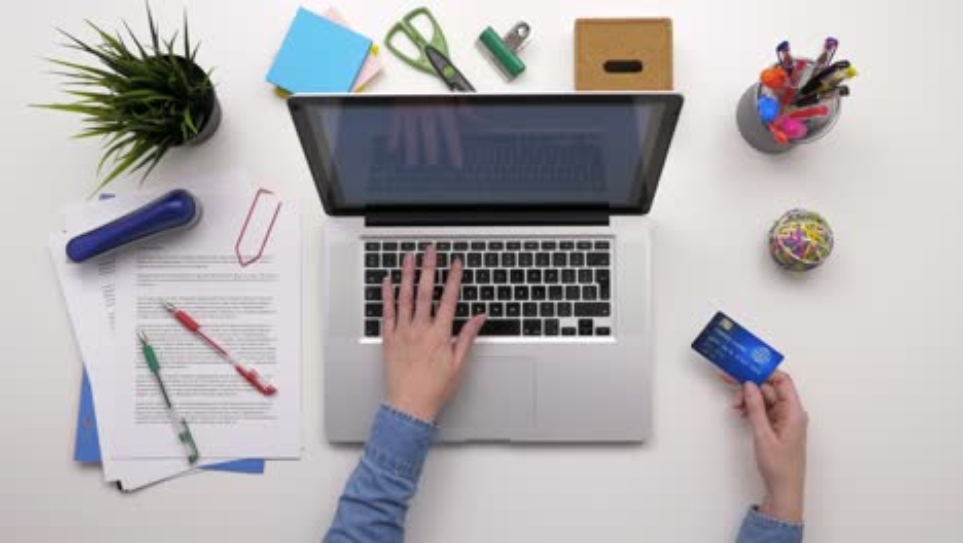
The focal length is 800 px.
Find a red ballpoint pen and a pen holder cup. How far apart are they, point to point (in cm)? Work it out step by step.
Red ballpoint pen: at (223, 352), depth: about 88.6 cm
Pen holder cup: at (764, 132), depth: about 85.8 cm
Gap across the image: about 63.3 cm
Depth gap = 88.6 - 85.8 = 2.8 cm
Total distance = sqrt(gap across the image^2 + depth gap^2) = sqrt(63.3^2 + 2.8^2) = 63.4 cm
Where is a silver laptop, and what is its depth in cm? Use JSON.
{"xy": [507, 249], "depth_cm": 86.6}
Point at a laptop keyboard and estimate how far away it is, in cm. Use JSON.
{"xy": [507, 282], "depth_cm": 86.5}
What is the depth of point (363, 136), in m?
0.754
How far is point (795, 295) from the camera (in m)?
0.880
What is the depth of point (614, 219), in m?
0.866
